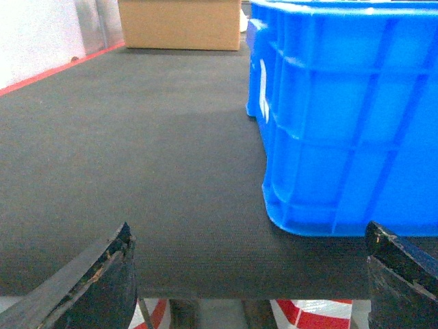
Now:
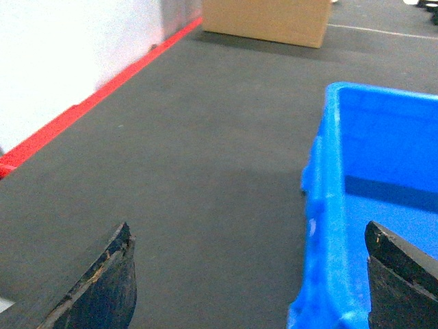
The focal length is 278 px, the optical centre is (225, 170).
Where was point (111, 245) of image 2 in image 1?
on the gripper
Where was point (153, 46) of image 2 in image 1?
[74, 58]
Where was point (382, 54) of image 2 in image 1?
hidden
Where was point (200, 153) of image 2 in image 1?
[136, 109]
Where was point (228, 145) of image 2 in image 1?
[166, 102]
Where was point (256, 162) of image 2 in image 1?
[197, 108]
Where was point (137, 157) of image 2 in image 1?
[64, 119]
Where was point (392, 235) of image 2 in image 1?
on the gripper
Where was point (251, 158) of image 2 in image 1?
[191, 107]
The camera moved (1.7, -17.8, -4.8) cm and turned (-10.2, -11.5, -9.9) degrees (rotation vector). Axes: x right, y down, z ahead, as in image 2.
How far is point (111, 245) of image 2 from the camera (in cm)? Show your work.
In image 1: it moves with the camera, so can't triangulate
Depth ≈ 8.4 cm
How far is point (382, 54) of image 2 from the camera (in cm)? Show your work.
In image 1: hidden, so can't triangulate
Depth ≈ 98.8 cm
